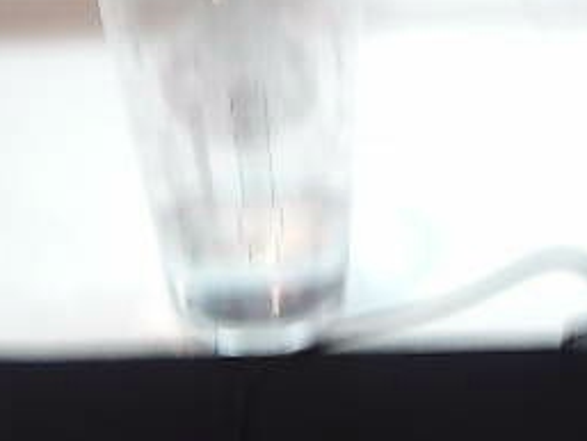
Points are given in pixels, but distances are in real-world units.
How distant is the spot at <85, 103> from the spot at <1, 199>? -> I get 3.9 inches.
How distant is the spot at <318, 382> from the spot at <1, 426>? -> I get 3.8 inches.
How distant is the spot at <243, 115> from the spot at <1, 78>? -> I get 12.1 inches.
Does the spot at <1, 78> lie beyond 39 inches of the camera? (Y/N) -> N
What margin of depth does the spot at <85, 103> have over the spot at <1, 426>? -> Around 8.6 inches deeper.
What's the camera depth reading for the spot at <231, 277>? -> The camera is 13.5 inches from the spot at <231, 277>.
